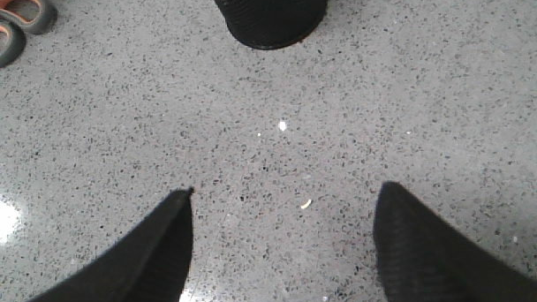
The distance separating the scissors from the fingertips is 14.8 in.
